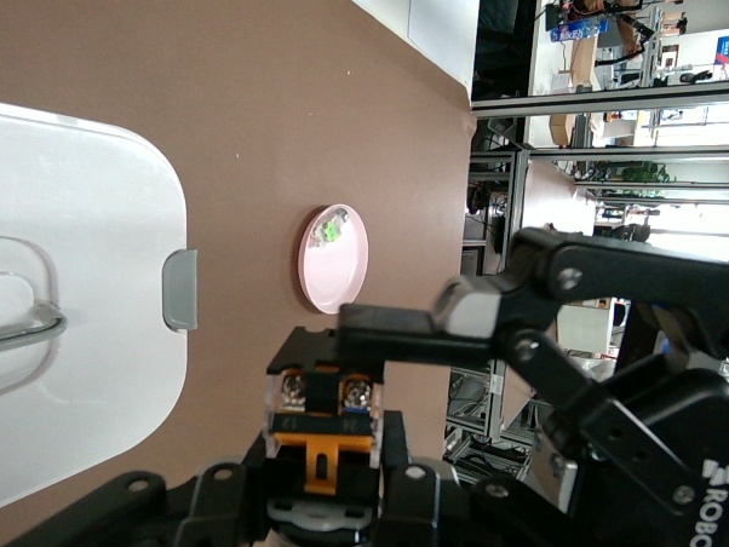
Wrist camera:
Q1. The spot at column 62, row 488 is it farther from camera than the spot at column 89, row 156? Answer yes or no.
A1. yes

Q2. camera to the spot at column 221, row 211 distance pls
In mm, please. Number only.
A2. 586

Q3. Which one's further back, the spot at column 182, row 180 or the spot at column 247, row 361?
A3. spot at column 247, row 361

